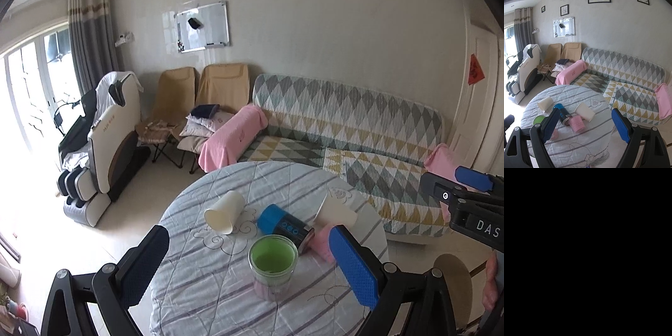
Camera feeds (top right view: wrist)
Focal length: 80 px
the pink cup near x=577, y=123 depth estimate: 31.4 cm.
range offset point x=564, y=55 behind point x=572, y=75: 51.0 cm.
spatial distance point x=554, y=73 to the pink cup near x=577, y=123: 137.6 cm.
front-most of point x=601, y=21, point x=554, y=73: Point x=601, y=21.
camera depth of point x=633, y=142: 4.8 cm.
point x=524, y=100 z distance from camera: 134.5 cm.
